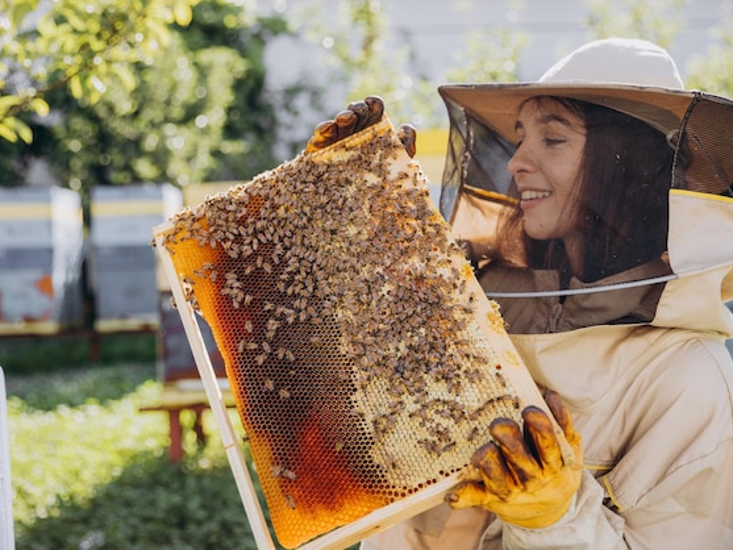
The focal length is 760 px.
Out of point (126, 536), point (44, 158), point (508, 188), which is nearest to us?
point (508, 188)

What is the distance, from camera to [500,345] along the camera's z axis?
1.69 m

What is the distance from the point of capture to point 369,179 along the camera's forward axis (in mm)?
1887

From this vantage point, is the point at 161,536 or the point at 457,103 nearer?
the point at 457,103

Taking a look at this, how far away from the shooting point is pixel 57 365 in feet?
35.3

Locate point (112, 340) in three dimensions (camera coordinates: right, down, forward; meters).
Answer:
(-3.98, 1.02, 11.93)

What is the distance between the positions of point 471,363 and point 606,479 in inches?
19.5

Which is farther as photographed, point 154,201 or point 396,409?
point 154,201

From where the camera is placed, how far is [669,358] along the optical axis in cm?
186

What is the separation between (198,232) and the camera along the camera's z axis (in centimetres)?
187

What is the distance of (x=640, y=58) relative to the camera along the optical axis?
1.99 metres

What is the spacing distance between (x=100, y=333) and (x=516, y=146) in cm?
852

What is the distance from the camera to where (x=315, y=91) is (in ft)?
48.4

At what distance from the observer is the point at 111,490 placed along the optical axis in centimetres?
536

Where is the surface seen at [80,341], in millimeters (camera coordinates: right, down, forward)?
(-4441, 1033, 11824)

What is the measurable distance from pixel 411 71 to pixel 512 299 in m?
14.8

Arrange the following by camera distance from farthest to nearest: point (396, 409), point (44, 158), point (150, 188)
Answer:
point (44, 158) → point (150, 188) → point (396, 409)

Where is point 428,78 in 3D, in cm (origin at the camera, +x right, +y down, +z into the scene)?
(129, -409, 1582)

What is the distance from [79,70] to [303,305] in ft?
5.11

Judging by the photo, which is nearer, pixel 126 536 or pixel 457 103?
pixel 457 103

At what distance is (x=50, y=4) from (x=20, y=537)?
317 cm

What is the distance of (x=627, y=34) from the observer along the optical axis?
879 cm

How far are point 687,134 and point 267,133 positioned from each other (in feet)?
42.5
